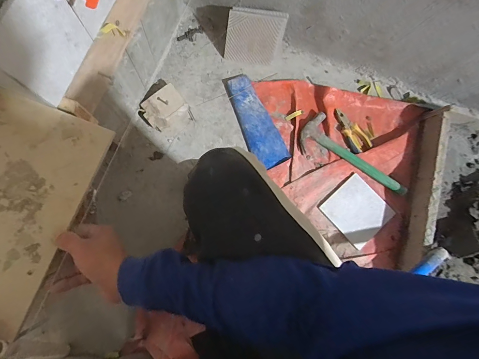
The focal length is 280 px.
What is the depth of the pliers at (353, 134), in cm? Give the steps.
Edge pixels: (338, 108), (361, 153)
Actual size parallel to the image plane ≈ 14.4 cm
Size in pixels = √((361 - 338)² + (153 - 108)²) = 51 px
Distance = focal length · actual size / size in pixels = 280 · 14.4 / 51 = 79.1 cm
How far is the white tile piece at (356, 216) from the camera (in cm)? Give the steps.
Edge pixels: (334, 190), (377, 233)
Actual size parallel to the image plane ≈ 16.8 cm
Size in pixels = √((377 - 334)² + (233 - 190)²) = 61 px
Distance = focal length · actual size / size in pixels = 280 · 16.8 / 61 = 77.1 cm
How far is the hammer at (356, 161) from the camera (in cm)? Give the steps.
Edge pixels: (316, 114), (403, 194)
Actual size parallel to the image plane ≈ 33.5 cm
Size in pixels = √((403 - 316)² + (194 - 114)²) = 118 px
Distance = focal length · actual size / size in pixels = 280 · 33.5 / 118 = 79.5 cm
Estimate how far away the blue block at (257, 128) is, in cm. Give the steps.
Edge pixels: (229, 77), (276, 165)
Actual size parallel to the image plane ≈ 28.9 cm
Size in pixels = √((276 - 229)² + (165 - 77)²) = 100 px
Distance = focal length · actual size / size in pixels = 280 · 28.9 / 100 = 80.9 cm
